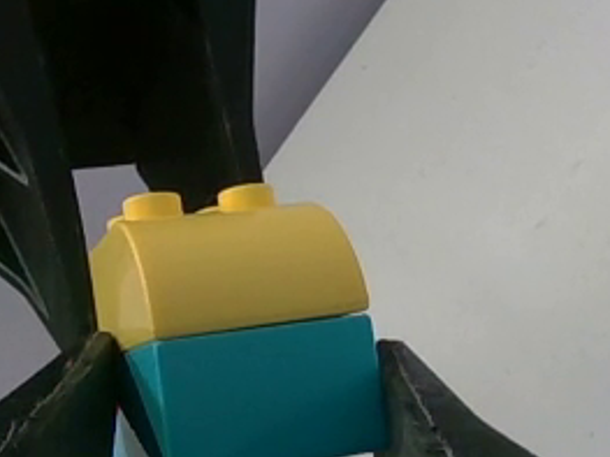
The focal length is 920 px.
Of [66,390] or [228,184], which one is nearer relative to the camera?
[66,390]

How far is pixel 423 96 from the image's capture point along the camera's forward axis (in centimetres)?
66.0

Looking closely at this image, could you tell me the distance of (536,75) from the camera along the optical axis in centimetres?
57.8

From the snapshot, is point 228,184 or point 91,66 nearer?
point 228,184

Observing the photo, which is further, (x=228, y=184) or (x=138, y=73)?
(x=138, y=73)

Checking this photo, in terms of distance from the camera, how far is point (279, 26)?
30.71 inches

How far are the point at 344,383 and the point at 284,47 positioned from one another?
69.0cm

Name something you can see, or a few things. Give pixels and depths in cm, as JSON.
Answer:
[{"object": "light blue brick", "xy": [256, 395], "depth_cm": 12.2}, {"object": "yellow brick", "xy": [226, 270], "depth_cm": 12.5}]

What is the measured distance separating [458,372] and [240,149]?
0.371m

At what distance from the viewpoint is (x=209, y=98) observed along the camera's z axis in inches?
7.36

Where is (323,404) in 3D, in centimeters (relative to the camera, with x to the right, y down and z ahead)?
(0.2, 2.4, 12.4)

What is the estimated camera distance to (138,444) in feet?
0.439

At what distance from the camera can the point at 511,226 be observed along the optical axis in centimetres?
54.3

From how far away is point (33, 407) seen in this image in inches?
4.22

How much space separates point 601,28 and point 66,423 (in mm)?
507

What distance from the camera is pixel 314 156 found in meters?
0.736

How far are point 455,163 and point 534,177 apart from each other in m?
0.071

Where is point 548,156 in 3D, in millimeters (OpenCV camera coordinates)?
(143, -42, 542)
